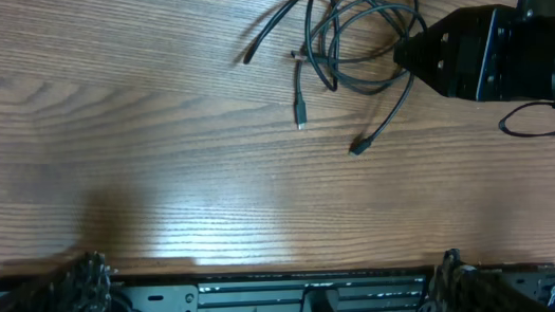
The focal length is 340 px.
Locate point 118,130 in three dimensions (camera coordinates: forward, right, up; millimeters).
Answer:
(340, -158, 25)

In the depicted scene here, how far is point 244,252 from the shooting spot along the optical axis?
0.411 meters

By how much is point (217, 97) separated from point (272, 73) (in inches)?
2.48

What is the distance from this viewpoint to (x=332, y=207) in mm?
423

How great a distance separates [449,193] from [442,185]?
0.059ft

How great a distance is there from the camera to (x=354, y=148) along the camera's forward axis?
15.74 inches

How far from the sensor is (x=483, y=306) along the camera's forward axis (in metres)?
0.078

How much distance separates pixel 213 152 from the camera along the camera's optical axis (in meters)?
0.369

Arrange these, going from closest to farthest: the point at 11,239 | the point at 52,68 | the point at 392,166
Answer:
the point at 52,68, the point at 11,239, the point at 392,166

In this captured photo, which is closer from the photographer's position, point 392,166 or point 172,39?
point 172,39

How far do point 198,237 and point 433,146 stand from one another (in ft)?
1.015

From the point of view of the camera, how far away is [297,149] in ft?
1.285

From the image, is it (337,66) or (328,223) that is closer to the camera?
(337,66)

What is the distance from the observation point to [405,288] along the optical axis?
46.5 centimetres

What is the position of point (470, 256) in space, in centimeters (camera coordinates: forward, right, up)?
(50.2, 28.2, -14.7)

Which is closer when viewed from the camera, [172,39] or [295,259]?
[172,39]

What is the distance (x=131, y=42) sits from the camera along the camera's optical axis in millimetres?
321

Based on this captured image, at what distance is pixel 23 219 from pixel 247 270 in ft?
0.800

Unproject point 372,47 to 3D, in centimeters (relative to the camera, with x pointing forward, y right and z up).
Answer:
(38.0, 10.5, 12.1)

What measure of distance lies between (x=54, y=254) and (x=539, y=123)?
61.9 centimetres

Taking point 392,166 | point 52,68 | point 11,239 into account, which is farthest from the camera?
point 392,166

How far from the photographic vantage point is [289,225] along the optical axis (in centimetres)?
41.6

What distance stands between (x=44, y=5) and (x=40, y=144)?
4.99 inches
